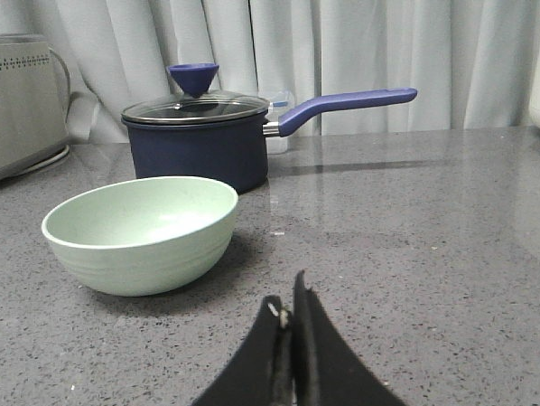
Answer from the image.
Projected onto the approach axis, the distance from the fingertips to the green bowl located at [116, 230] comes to 10 inches.
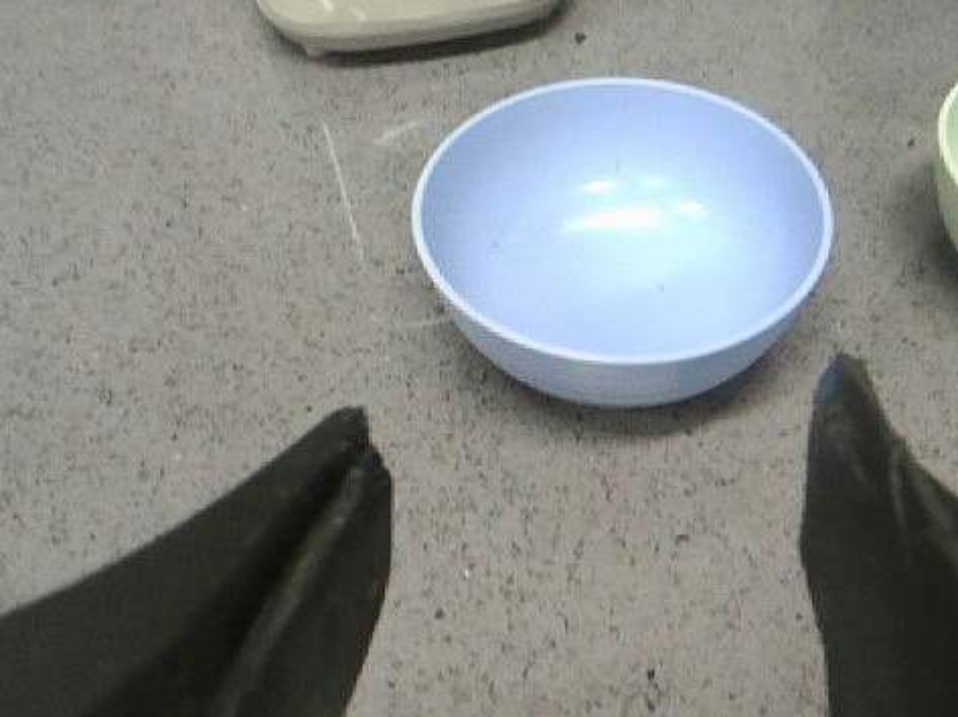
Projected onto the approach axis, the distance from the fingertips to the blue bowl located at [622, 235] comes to 10 inches.
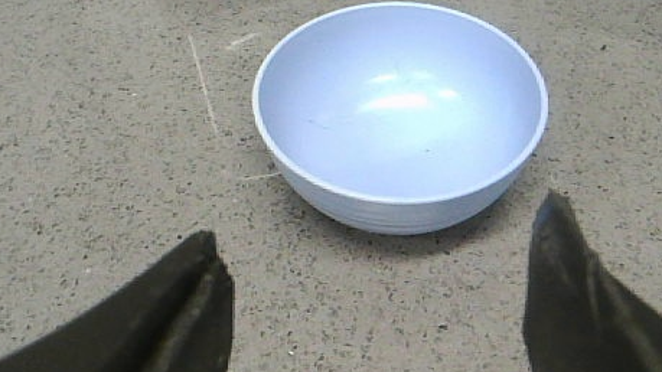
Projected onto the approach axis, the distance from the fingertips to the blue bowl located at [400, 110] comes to 10 inches.
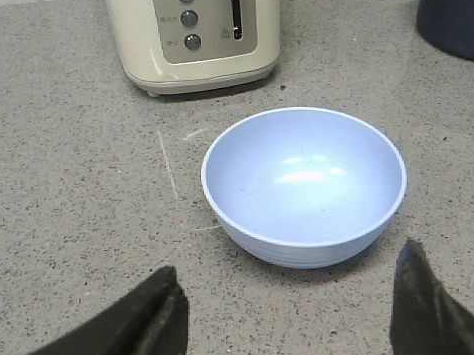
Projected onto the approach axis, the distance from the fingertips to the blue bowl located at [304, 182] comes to 10 inches.
